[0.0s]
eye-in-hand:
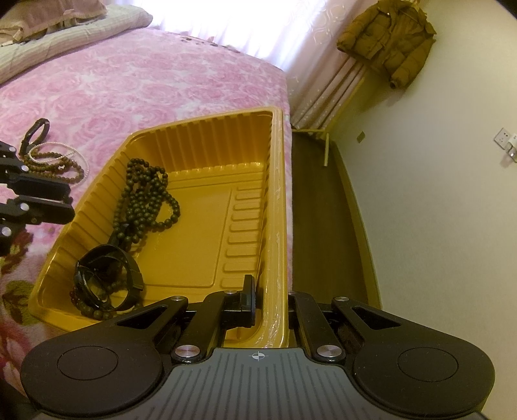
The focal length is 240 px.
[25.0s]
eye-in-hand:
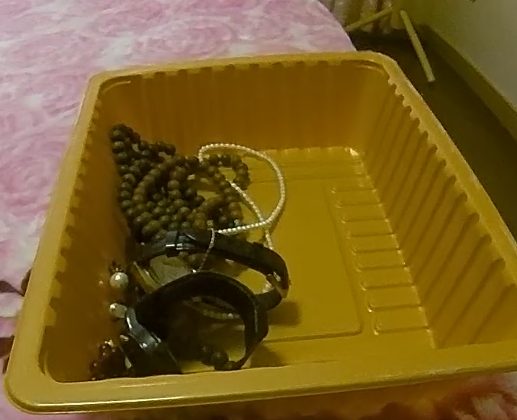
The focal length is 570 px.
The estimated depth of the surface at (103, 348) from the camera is 23 cm.
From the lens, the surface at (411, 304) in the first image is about 89 cm away.
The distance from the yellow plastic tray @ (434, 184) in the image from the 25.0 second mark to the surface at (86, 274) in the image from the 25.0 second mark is 18 cm.
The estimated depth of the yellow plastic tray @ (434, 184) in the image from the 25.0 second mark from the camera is 30 cm.
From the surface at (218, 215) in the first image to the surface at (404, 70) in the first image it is 171 cm.
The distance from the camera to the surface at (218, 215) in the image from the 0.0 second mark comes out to 24 cm.
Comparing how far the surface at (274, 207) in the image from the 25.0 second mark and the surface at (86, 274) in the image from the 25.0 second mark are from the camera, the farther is the surface at (274, 207) in the image from the 25.0 second mark.
